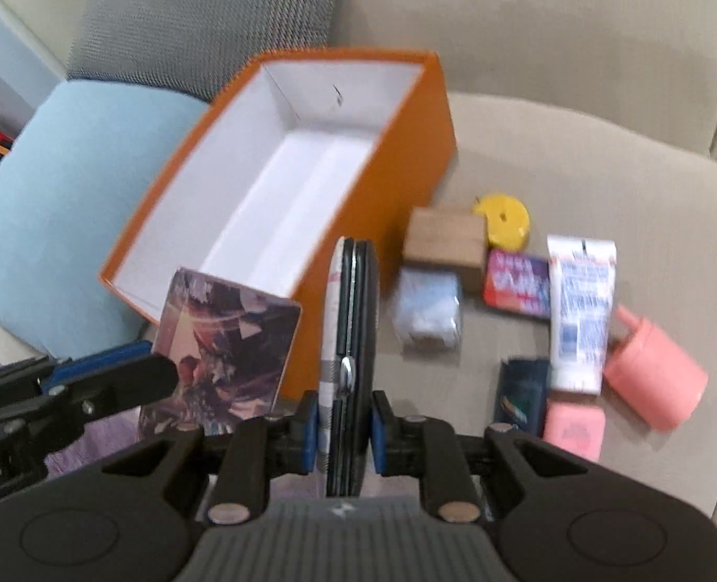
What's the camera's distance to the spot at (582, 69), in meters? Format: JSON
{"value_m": 0.346}
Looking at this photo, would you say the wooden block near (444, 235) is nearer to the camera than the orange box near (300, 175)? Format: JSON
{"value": true}
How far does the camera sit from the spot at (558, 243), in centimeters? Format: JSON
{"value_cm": 27.7}
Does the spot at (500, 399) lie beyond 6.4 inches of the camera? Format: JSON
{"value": true}
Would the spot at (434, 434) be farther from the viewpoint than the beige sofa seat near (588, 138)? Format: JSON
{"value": false}
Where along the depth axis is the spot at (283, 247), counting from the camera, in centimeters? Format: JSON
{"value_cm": 39.8}
